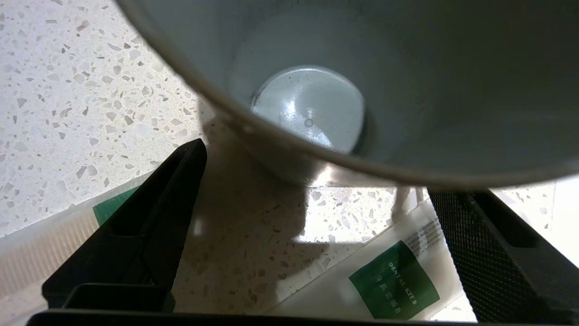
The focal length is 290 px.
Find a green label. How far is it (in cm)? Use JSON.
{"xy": [393, 285], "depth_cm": 11.7}
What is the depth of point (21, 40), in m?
0.139
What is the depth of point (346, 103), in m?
0.139
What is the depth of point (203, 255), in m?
0.128
